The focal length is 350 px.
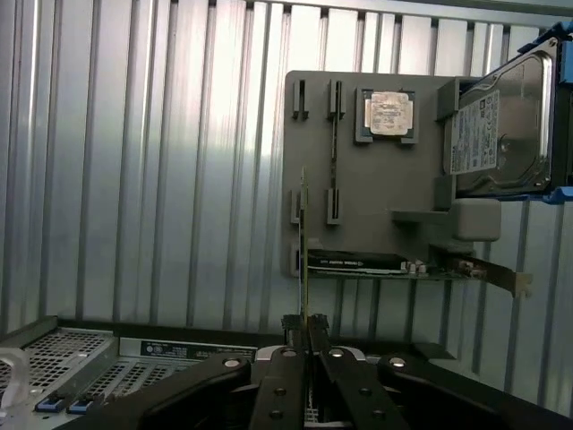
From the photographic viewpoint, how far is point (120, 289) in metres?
0.37

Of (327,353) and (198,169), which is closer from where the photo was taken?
(327,353)

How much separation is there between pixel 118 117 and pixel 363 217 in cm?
27.7

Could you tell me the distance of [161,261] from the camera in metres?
0.37

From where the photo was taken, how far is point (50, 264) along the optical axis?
1.213 ft

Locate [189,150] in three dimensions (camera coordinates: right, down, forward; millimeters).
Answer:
(-101, -73, 372)

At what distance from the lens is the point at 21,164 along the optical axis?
0.37m

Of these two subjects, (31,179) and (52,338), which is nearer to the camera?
(52,338)

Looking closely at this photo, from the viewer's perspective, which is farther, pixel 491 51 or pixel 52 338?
pixel 491 51

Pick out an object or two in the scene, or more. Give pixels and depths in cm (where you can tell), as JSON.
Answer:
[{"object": "ribbed metal desk", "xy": [134, 179], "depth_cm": 37.1}, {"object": "grey holder tray", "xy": [376, 206], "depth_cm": 36.9}, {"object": "ram", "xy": [303, 243]}, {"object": "black expansion card", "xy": [359, 262], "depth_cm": 29.9}, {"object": "hard drive", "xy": [500, 125], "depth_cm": 27.1}, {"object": "computer case", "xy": [81, 367], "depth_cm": 28.9}]

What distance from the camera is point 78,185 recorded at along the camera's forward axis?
36.9cm

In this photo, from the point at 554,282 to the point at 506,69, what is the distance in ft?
0.83

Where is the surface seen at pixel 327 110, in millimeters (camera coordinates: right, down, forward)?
(43, -113, 365)

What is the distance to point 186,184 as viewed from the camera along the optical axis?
1.220 feet

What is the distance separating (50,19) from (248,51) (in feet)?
0.69

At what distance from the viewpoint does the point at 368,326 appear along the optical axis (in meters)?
0.38

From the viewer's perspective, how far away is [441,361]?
1.063 ft

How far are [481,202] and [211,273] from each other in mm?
261
